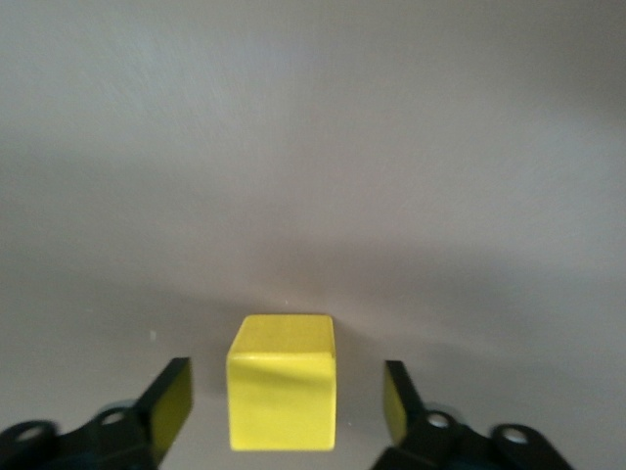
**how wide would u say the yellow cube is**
4.9 centimetres.

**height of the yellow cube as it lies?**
4.8 centimetres.

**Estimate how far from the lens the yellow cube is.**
16.8 centimetres.

